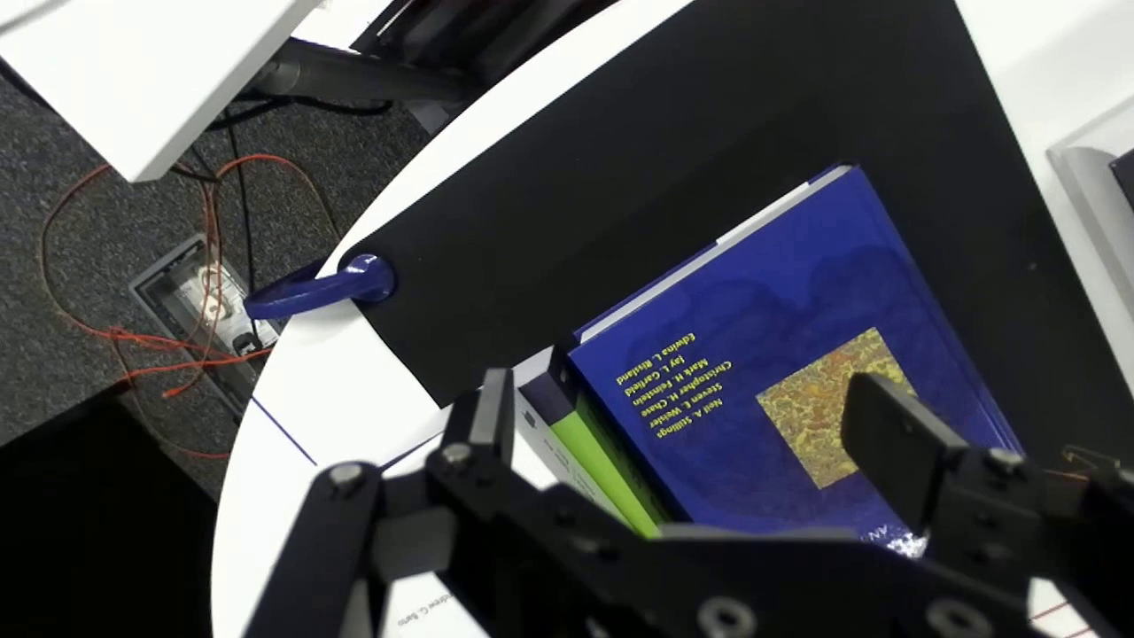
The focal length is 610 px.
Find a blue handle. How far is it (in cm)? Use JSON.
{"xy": [310, 293], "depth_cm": 35.3}
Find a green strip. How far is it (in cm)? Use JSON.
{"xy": [610, 478], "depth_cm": 36.4}
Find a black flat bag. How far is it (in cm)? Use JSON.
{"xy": [619, 177], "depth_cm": 35.1}
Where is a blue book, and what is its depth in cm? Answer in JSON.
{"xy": [771, 293], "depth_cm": 32.9}
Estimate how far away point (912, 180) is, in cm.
34.0
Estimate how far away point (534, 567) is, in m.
0.088
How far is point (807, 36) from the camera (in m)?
0.321
